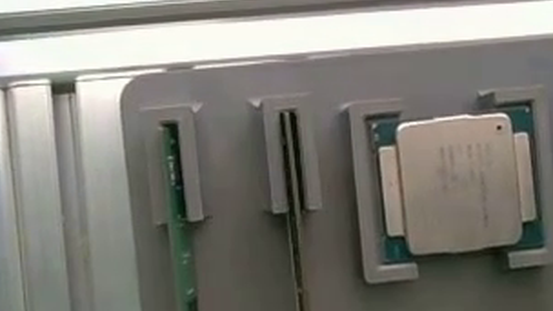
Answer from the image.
How wide is the silver processor chip at (459,162) where the fingers would close on it? roughly 3.8 cm
camera to the silver processor chip at (459,162) distance pls roughly 22.7 cm
